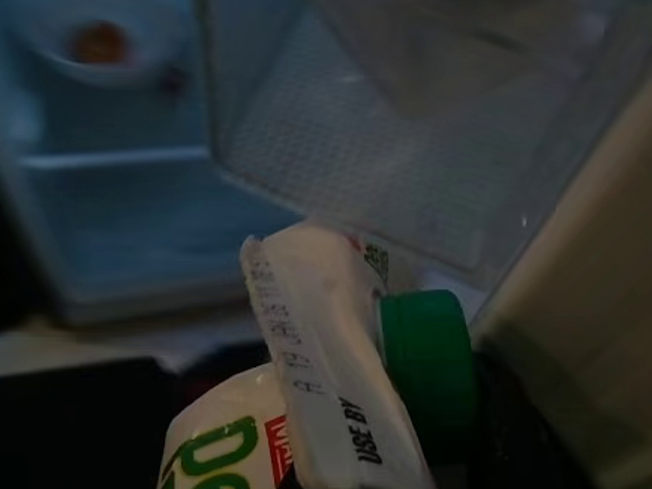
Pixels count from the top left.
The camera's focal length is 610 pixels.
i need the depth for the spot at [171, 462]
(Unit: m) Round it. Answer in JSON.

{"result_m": 0.12}

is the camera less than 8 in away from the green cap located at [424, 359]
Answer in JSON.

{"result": true}

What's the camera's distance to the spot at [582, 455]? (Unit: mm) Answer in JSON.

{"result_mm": 82}

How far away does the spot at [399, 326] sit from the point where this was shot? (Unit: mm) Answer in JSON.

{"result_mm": 84}

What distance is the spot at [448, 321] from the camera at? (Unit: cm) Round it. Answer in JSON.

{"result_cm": 8}

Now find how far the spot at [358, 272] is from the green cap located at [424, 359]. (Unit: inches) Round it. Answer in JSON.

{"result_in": 1}

